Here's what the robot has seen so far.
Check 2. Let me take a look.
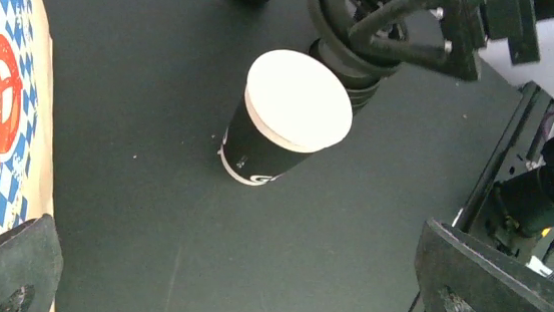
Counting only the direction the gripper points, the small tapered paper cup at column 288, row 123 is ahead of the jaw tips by 18 cm.
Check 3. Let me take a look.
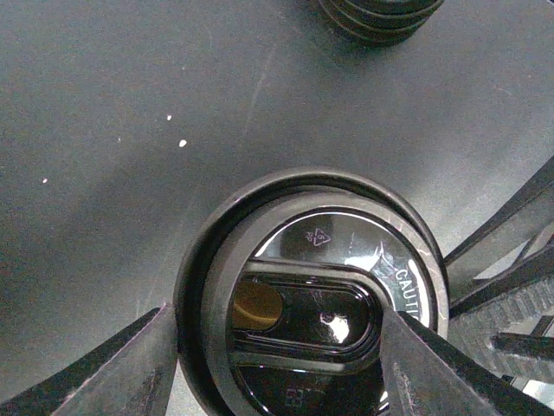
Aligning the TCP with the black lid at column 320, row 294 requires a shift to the right.
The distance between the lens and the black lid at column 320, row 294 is 10 cm.
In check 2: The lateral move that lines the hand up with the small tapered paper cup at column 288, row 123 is 3 cm to the right.
